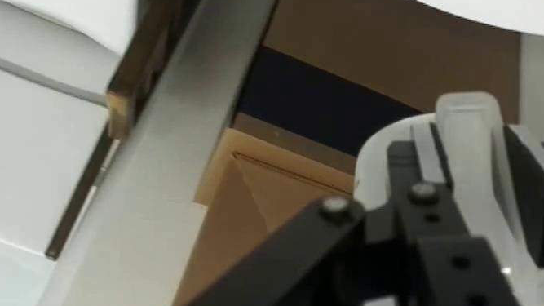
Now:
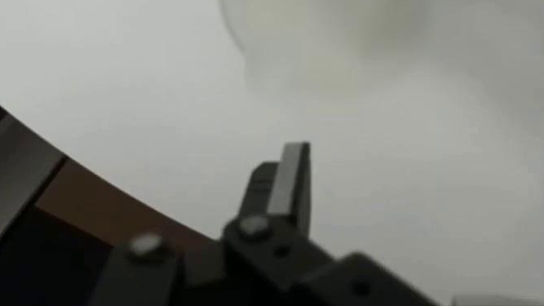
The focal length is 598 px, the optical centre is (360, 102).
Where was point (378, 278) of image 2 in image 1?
on the gripper
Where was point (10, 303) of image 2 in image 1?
[269, 111]
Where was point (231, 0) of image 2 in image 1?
out of view
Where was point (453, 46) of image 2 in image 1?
out of view
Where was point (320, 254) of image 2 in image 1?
on the gripper
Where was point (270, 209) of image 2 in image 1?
on the gripper
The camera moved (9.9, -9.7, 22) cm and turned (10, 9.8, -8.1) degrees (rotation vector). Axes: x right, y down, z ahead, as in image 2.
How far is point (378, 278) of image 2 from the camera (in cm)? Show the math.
Match in image 1: it moves with the camera, so can't triangulate
Depth ≈ 9.4 cm
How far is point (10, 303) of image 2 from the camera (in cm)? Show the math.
Match in image 1: (269, 111)
Lens distortion: small
With the camera's turn undone = (269, 111) rotated by (-10, -9.8, 8.1) degrees = (150, 198)
Disparity in x = 150 − 10 = 140 px
Pixels from centre = 150 − 360 = -210 px
Depth = (focal length × move right − pixels from centre × move ahead) / disparity = (598 × 9.9 − (-210) × 22) / 140 = (5920.2 − (-4620)) / 140 = 10540.2 / 140 = 75.3 cm
